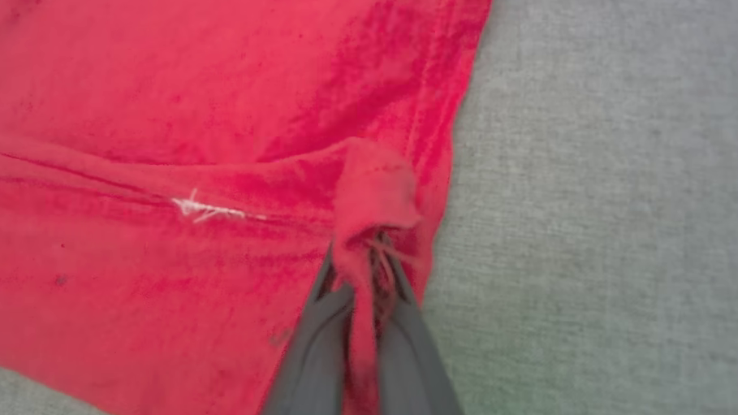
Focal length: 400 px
Q1. Is the camera closer to the spot at column 229, row 56 than to the spot at column 666, row 223? Return a boolean.
A1. False

Q2. Is the camera closer to the spot at column 394, row 78 than to the spot at column 600, row 263? Return a boolean.
A2. False

Q3. Depth of the spot at column 492, row 178 from the viewer? Round it.
A3. ~13 cm

Q4. Are the camera and the spot at column 264, row 293 separated by more than 19 cm? Return a boolean.
A4. False

Q5. Checking: how far is the spot at column 533, row 208 from the spot at column 264, row 293? Round it.
A5. ~9 cm

Q6. What's the depth of the spot at column 533, row 208 in this frame? Round it.
A6. ~13 cm

